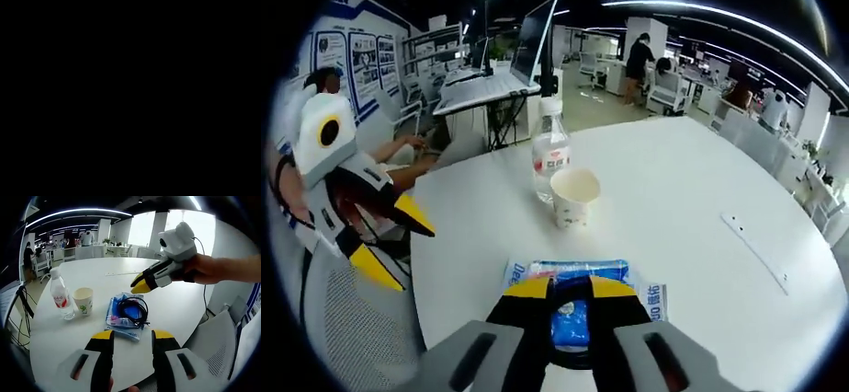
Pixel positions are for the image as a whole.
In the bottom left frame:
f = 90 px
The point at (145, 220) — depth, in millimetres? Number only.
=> 2982
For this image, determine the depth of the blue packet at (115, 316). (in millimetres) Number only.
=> 261
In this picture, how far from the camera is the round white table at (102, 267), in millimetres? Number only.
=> 709
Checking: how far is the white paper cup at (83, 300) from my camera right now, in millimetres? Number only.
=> 221
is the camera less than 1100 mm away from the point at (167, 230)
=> No.
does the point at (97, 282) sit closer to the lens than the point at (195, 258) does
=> No.
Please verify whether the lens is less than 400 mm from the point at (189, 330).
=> Yes.
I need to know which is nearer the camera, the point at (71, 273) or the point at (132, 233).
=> point at (71, 273)
